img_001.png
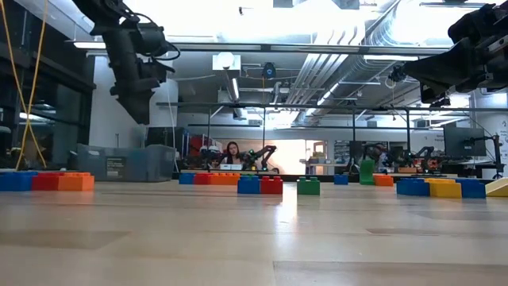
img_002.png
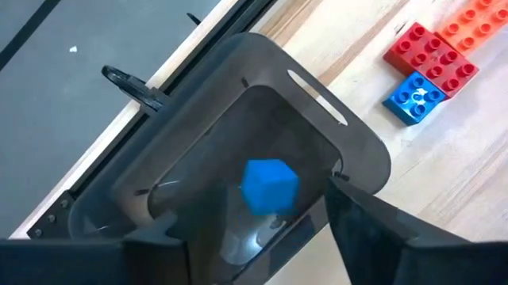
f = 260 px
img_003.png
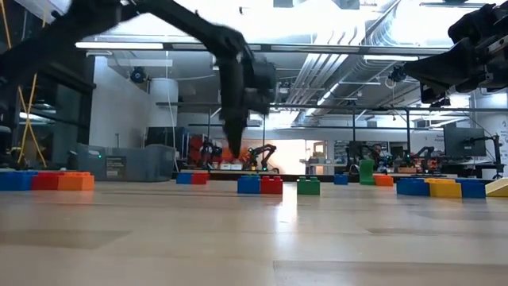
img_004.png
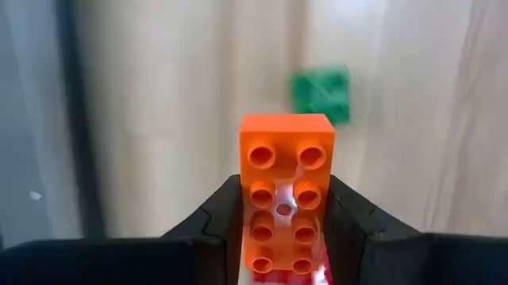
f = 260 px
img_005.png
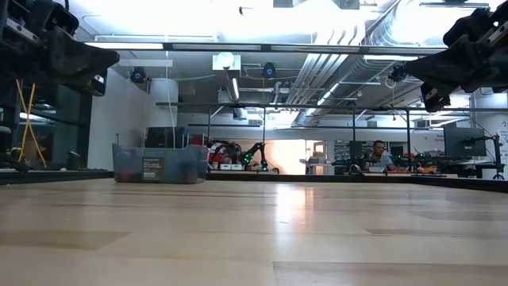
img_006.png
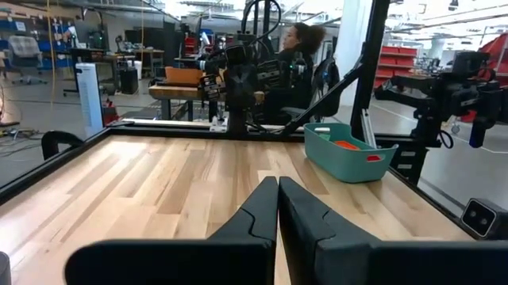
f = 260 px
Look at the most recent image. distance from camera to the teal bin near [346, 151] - 52.3 centimetres
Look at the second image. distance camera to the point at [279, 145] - 24.3 centimetres
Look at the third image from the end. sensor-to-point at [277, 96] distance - 16.8 centimetres
